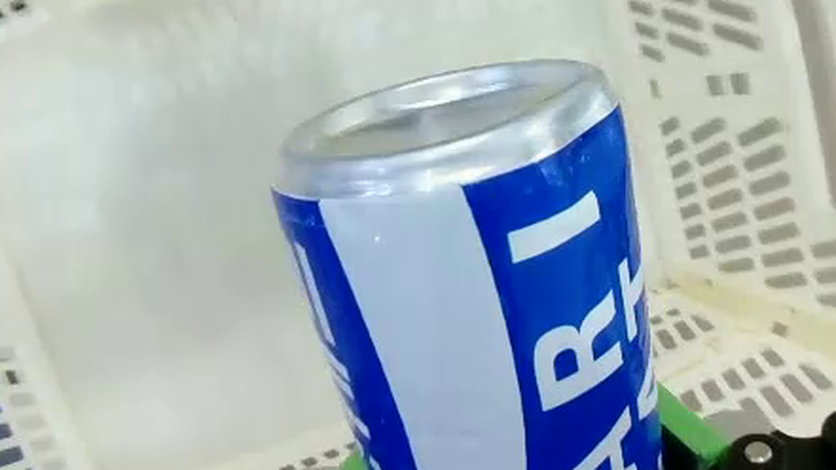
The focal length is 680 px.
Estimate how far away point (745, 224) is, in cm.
30.3
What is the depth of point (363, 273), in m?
0.083
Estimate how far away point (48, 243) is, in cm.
28.3
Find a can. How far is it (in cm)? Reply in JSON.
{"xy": [455, 207], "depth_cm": 7.8}
